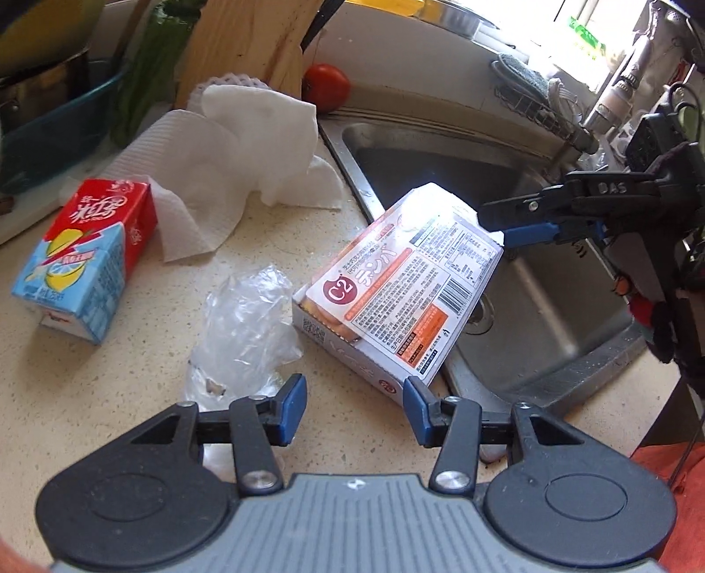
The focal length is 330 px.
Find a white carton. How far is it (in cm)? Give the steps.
Position in the image: (390, 307)
Edge pixels: (350, 243), (462, 326)
Apparent size = √((462 − 350)² + (326 − 243)²) = 139 px
Real size ≈ 8.6 cm
Distance from the camera = focal length × real size ÷ apparent size = 330 × 8.6 ÷ 139 = 20.4 cm
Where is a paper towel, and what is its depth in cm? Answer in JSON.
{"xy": [255, 140], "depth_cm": 20.7}
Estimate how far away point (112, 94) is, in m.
0.20
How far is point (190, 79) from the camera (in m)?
0.24
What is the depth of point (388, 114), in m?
0.44
